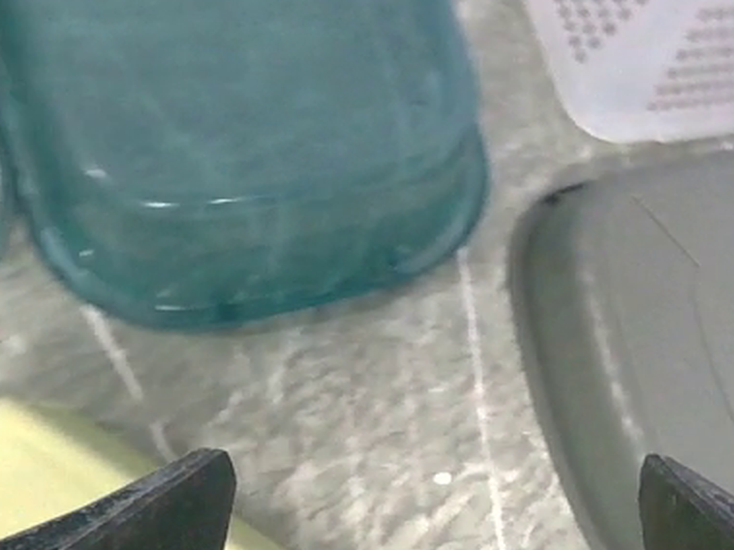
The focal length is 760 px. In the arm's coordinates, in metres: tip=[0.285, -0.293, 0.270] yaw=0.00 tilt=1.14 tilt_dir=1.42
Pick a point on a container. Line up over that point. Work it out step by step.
Container: at (231, 91)
Spot straight below the gripper: (325, 533)
Gap right in the picture ~ -0.065 m
Gap up in the picture ~ 0.239 m
Picture right, in the arm's axes = (cos(yaw), sin(yaw)) = (cos(0.00), sin(0.00)) = (1.000, 0.000)
Picture up, in the arm's axes = (-sin(yaw), cos(yaw)) = (0.000, 1.000)
Move = gap right * picture right + gap up * picture up = -0.065 * (1.000, 0.000) + 0.239 * (0.000, 1.000) = (-0.065, 0.239) m
Target = tip + move = (0.285, -0.293) + (-0.065, 0.239) = (0.220, -0.054) m
Length of the move = sqrt((-0.065)**2 + 0.239**2) = 0.248 m
Lined up to begin with (within 0.02 m)? 0.248 >= 0.02, so no
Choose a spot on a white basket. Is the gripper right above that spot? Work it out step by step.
White basket: at (688, 24)
Spot straight below the gripper: (325, 533)
Gap right in the picture ~ 0.176 m
Gap up in the picture ~ 0.275 m
Picture right, in the arm's axes = (cos(yaw), sin(yaw)) = (cos(0.00), sin(0.00)) = (1.000, 0.000)
Picture up, in the arm's axes = (-sin(yaw), cos(yaw)) = (0.000, 1.000)
Move = gap right * picture right + gap up * picture up = 0.176 * (1.000, 0.000) + 0.275 * (0.000, 1.000) = (0.176, 0.275) m
Target = tip + move = (0.285, -0.293) + (0.176, 0.275) = (0.461, -0.018) m
Length of the move = sqrt(0.176**2 + 0.275**2) = 0.326 m
Lined up (within 0.02 m)? 0.326 >= 0.02, so no
